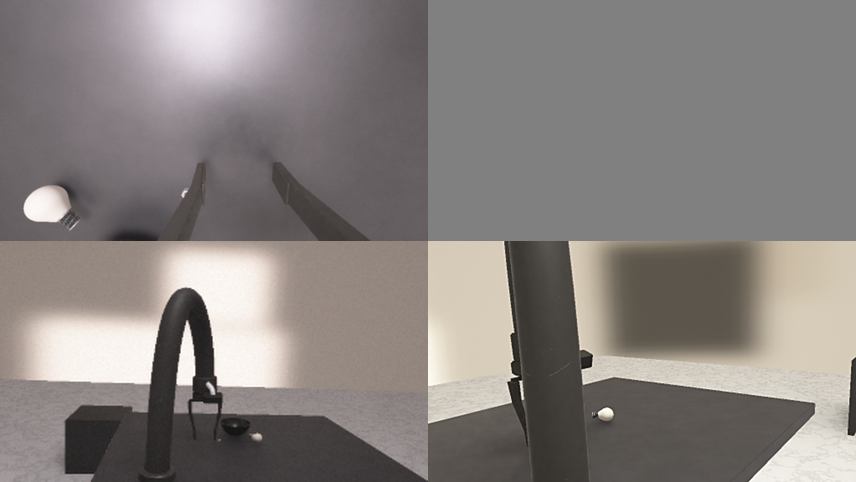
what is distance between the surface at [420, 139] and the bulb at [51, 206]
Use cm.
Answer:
About 31.5 cm.
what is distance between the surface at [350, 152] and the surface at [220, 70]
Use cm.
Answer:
About 13.2 cm.
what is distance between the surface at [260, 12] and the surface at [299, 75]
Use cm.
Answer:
About 5.5 cm.
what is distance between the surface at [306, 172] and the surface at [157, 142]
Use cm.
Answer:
About 13.6 cm.
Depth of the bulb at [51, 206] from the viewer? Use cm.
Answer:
Around 15.8 cm.
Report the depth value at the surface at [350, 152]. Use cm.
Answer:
16.1 cm or so.
